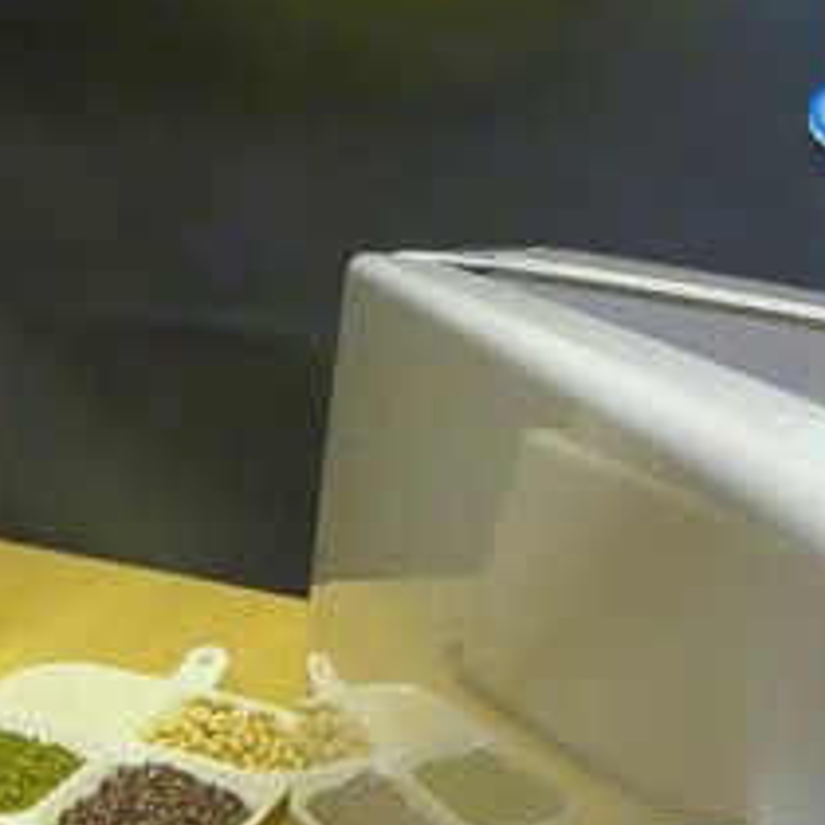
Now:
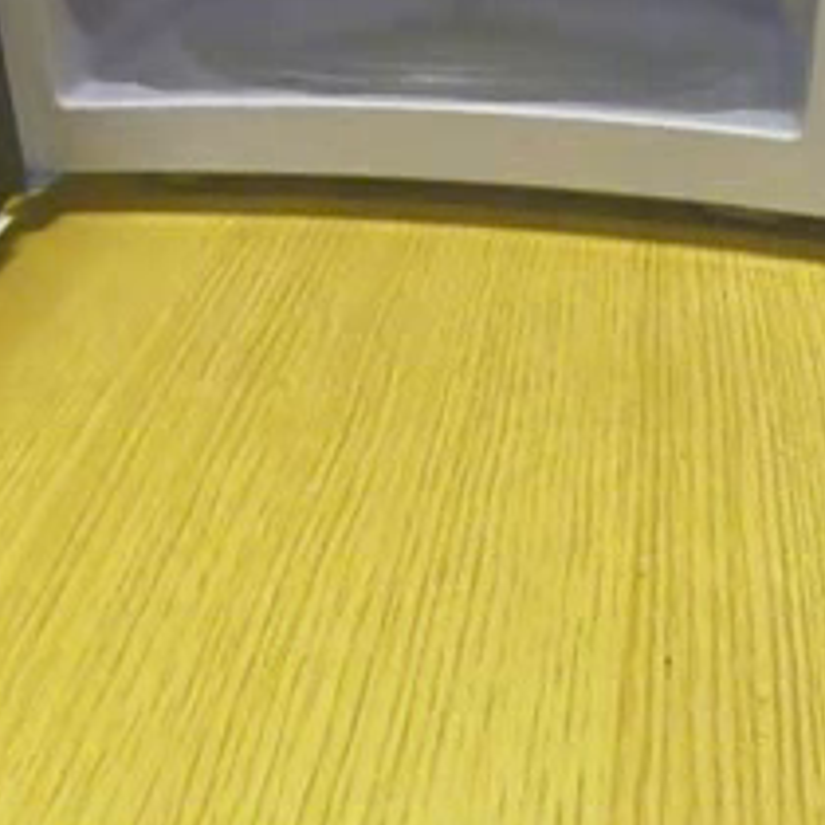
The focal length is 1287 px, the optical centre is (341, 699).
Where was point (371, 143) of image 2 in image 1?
out of view
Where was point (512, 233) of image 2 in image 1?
out of view
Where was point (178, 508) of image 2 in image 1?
out of view
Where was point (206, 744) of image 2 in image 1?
out of view
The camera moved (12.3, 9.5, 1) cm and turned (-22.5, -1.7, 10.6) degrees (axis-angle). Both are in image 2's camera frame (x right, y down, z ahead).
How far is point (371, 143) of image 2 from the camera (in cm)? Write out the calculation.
Same point in image 1: out of view, so can't triangulate
Depth ~ 38.7 cm
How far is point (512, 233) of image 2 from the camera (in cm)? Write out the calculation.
Same point in image 1: out of view, so can't triangulate
Depth ~ 39.9 cm
